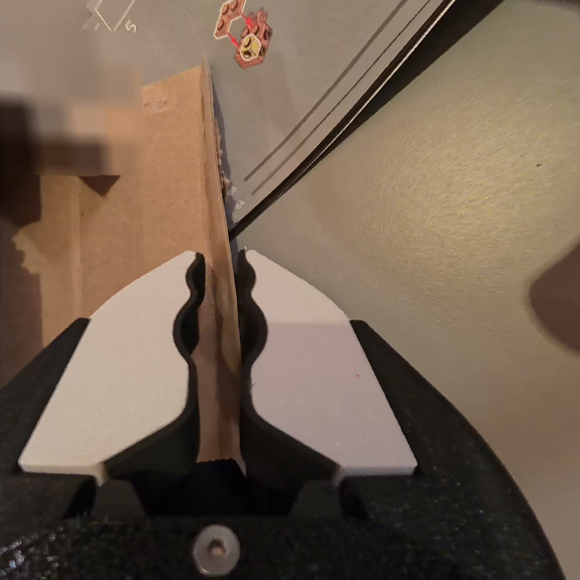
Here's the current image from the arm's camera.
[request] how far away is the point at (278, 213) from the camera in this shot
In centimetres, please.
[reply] 15.0 centimetres
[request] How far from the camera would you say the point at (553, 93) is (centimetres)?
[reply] 13.2 centimetres
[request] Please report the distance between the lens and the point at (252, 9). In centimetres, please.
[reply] 13.8 centimetres
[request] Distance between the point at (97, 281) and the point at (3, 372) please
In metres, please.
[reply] 0.077 metres
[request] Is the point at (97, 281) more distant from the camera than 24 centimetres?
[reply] no
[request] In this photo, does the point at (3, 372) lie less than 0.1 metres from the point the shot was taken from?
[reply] no
